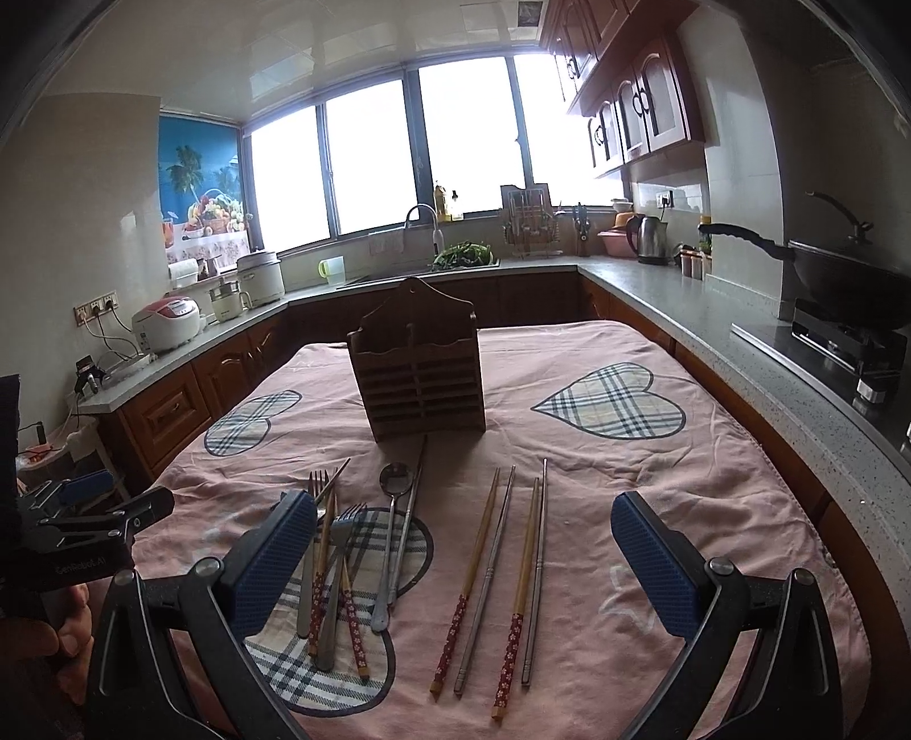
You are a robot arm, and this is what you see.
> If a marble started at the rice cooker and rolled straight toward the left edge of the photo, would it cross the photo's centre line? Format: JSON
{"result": "no"}
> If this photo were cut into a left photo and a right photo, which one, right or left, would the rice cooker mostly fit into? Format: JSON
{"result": "left"}
